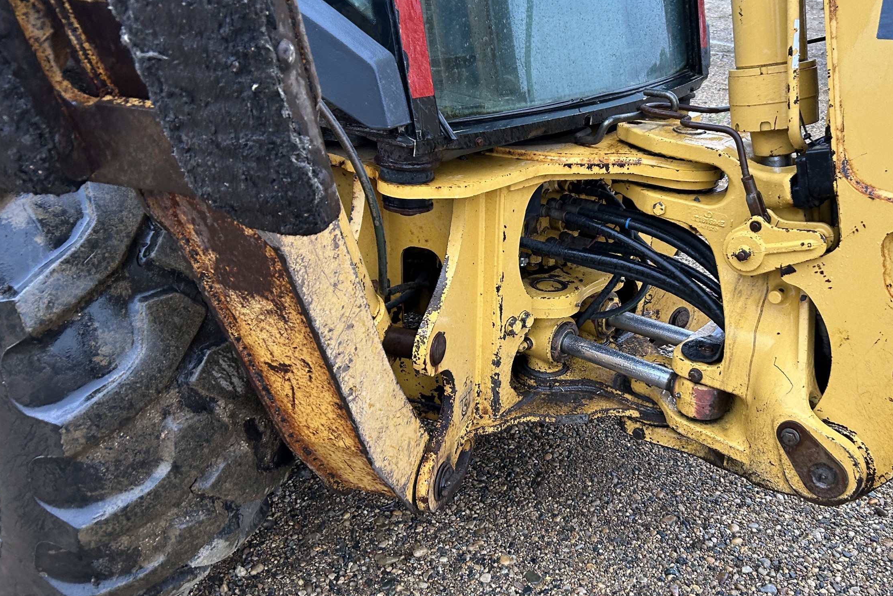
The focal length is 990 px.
Can you tell whether the black hydraulic hose @ (620, 270) is broader than 0.2ft?
A: No
B: Yes
Answer: A
